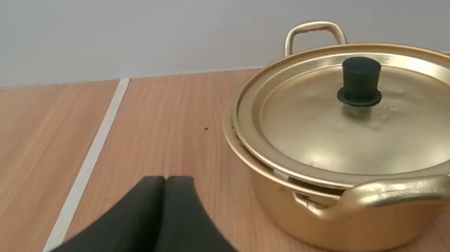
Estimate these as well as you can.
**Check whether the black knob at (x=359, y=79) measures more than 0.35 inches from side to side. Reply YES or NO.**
YES

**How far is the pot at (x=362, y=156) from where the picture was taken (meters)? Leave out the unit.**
0.22

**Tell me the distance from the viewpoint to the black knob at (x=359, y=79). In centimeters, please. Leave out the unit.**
25

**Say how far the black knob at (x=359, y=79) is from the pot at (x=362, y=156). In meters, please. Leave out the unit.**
0.05

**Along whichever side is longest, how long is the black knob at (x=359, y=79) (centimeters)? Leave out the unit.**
3

